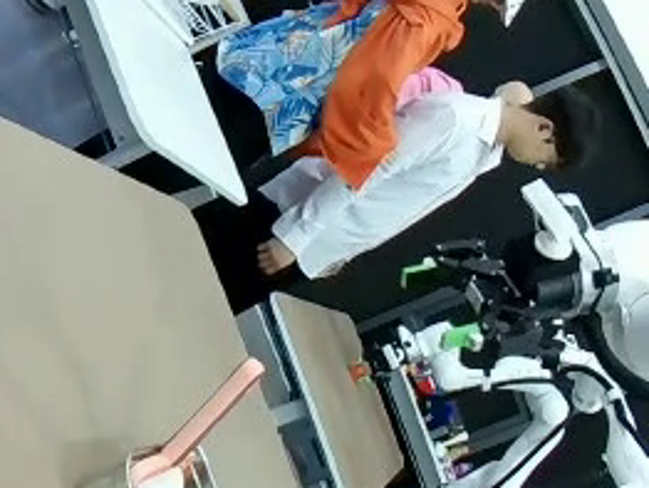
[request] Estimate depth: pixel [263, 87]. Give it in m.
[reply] ~2.251 metres.
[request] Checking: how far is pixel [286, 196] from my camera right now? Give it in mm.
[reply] ~2251 millimetres.
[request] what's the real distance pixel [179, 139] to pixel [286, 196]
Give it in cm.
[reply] ~75.6 centimetres.
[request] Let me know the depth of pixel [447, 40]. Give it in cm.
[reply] ~209.7 centimetres.
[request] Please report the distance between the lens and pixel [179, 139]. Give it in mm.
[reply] ~1512 millimetres.
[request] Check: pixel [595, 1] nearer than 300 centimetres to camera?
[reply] No.
